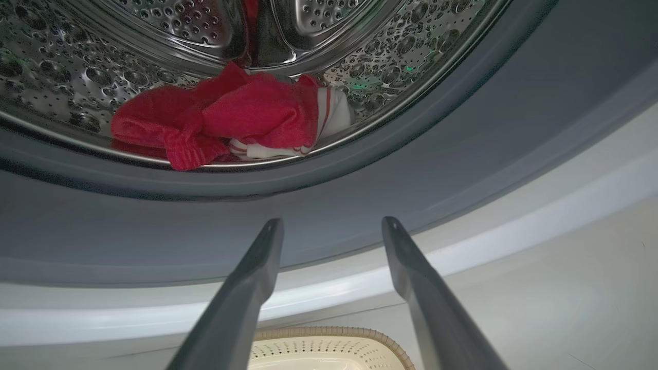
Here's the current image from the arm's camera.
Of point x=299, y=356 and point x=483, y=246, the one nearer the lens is point x=483, y=246.
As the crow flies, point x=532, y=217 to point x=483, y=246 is 33 mm.
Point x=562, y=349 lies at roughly 404 mm from the camera.
